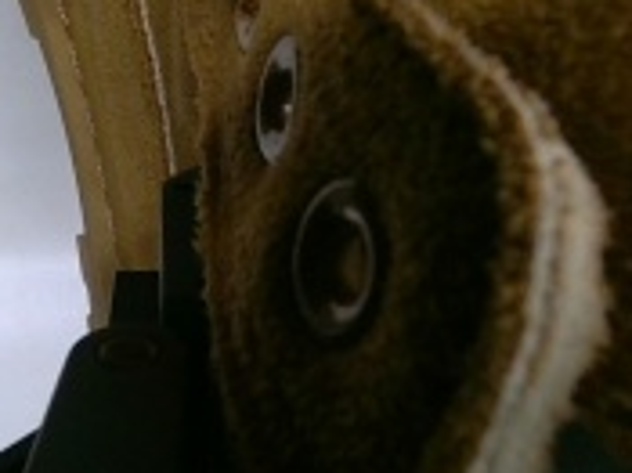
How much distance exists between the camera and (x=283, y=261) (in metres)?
0.074

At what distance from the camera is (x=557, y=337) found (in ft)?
0.183

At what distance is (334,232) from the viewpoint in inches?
2.72

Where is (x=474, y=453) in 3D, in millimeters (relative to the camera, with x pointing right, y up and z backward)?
(10, -15, -57)

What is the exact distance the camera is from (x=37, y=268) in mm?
293

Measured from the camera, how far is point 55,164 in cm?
28.9

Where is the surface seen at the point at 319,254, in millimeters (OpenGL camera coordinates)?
(0, -2, -70)

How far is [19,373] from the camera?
11.71 inches

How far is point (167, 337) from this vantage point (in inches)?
3.30

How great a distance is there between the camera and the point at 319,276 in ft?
0.230

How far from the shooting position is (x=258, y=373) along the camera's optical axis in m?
0.073
